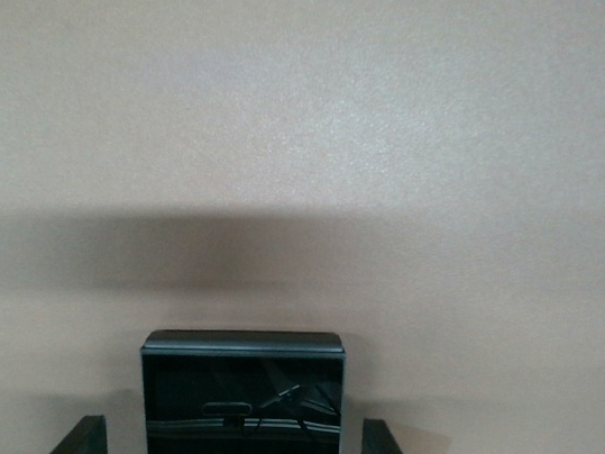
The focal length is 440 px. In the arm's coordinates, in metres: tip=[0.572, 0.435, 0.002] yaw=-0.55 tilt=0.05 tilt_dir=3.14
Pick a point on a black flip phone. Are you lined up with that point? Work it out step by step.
Black flip phone: at (240, 429)
Spot straight below the gripper: (238, 427)
Offset right in the image: about 0.003 m
Offset up in the image: about 0.005 m
Image right, in the arm's axes = (cos(yaw), sin(yaw)) = (cos(-0.55), sin(-0.55)) = (0.853, -0.523)
Image up, in the arm's axes = (-sin(yaw), cos(yaw)) = (0.523, 0.853)
Move = offset right * image right + offset up * image up = 0.003 * (0.853, -0.523) + 0.005 * (0.523, 0.853) = (0.005, 0.003) m
Goal = tip + move = (0.572, 0.435) + (0.005, 0.003) = (0.577, 0.438) m
Length of the move = sqrt(0.005^2 + 0.003^2) = 0.006 m
Lined up (within 0.02 m)? 0.006 < 0.02, so yes
